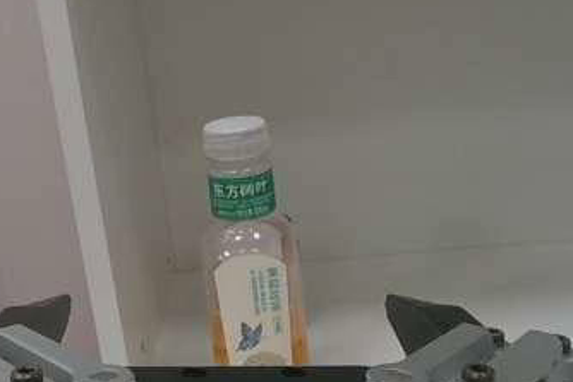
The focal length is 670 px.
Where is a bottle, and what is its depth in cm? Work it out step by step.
Location: (251, 247)
Opposite edges: (203, 247), (293, 237)
Size in the image = √((293 - 203)² + (247 - 237)²) = 91 px
Physical size ≈ 5.6 cm
Distance from the camera = focal length · physical size / size in the image = 670 · 5.6 / 91 = 41.2 cm
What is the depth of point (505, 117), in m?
0.626
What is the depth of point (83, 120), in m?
0.414
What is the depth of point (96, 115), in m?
0.444
